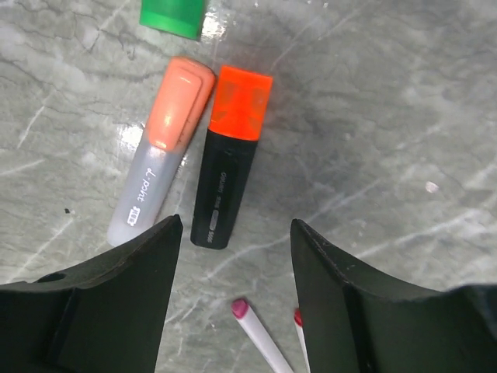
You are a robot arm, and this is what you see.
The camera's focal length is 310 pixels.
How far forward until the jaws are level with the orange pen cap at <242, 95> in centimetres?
4.6 centimeters
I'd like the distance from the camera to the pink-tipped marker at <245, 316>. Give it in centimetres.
21.2 centimeters
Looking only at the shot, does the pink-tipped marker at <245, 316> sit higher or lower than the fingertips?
lower
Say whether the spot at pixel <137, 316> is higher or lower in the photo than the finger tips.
lower
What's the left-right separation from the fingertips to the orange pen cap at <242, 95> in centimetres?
right 0.3 centimeters
